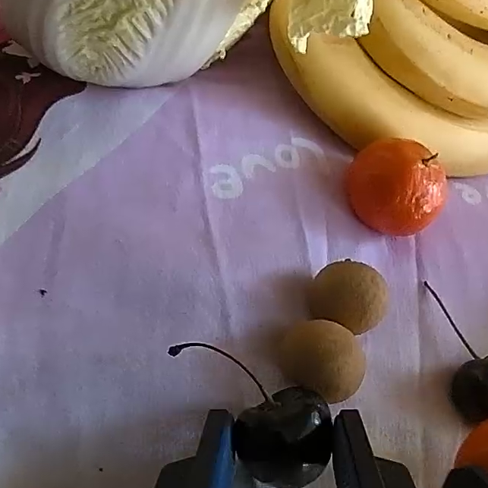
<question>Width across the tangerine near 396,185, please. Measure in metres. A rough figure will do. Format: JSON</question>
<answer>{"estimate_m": 0.04}</answer>
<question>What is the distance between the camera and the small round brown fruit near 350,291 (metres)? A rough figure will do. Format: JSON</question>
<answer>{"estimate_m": 0.15}</answer>
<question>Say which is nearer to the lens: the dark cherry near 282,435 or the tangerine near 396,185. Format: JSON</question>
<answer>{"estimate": "dark cherry"}</answer>
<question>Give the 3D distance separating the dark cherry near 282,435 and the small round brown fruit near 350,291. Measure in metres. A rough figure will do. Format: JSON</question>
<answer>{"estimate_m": 0.05}</answer>
